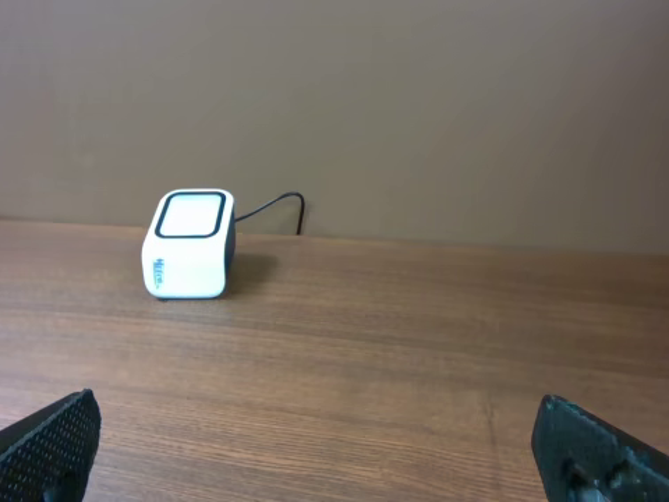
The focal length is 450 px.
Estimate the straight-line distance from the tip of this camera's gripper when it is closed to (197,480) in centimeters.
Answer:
23.9

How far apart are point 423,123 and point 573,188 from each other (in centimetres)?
20.6

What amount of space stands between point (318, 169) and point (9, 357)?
400mm

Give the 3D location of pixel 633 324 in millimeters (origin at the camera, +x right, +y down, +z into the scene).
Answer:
(296, 72, 457)

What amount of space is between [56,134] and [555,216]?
2.280 feet

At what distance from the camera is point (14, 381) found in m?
0.366

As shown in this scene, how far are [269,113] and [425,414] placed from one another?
0.410 metres

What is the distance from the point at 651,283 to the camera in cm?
53.0

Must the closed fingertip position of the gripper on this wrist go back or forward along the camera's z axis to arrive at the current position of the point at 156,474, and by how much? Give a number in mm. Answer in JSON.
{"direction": "forward", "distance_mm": 195}

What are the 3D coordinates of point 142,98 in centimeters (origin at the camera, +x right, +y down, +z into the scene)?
(-25.6, -20.3, 58.9)

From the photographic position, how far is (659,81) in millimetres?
510

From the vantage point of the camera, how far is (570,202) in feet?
1.909

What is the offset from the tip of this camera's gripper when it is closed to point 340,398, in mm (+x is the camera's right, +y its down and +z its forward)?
(9, 82, 263)

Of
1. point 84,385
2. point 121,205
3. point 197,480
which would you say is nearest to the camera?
point 197,480

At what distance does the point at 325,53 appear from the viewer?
53.8 cm

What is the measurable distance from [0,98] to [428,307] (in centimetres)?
64.7

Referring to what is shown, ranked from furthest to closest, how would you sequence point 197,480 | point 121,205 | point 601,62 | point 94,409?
point 121,205 → point 601,62 → point 197,480 → point 94,409

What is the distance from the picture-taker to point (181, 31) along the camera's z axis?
1.791 ft

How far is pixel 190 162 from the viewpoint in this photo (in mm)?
622

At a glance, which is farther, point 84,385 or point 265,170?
point 265,170

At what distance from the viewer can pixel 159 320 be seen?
0.452 m

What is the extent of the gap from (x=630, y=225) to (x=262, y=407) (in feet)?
1.695

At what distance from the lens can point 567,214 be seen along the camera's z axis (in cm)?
58.9

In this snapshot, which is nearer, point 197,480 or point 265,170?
point 197,480

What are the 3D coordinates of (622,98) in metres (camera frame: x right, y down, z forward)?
(0.326, -0.173, 0.522)

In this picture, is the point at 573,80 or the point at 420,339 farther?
the point at 573,80

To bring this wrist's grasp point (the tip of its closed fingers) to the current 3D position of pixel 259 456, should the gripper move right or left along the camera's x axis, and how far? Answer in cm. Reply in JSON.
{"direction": "left", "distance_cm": 4.7}
